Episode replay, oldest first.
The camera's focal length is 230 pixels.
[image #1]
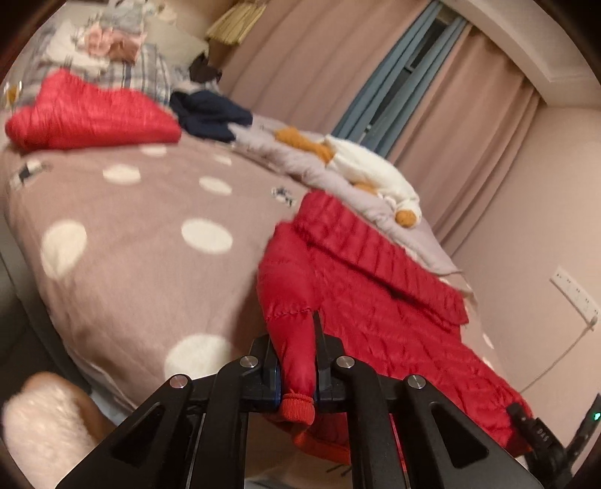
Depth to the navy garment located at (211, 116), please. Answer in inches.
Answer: About 24.3 inches.
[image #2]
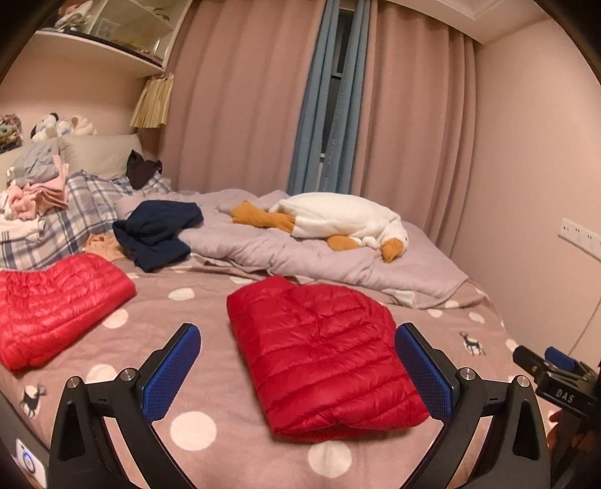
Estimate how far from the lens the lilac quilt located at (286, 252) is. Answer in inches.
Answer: About 26.3 inches.
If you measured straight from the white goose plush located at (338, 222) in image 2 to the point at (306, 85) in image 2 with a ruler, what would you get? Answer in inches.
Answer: About 38.2 inches.
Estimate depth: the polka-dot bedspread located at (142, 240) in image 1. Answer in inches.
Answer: About 7.6 inches.
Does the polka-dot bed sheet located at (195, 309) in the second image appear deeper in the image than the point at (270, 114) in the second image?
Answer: No.
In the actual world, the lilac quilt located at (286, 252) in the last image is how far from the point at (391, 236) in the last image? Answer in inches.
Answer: About 17.6 inches.
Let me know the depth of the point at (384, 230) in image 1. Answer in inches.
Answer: About 27.3 inches.
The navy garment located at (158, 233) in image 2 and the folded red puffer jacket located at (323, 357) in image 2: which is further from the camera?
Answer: The navy garment.
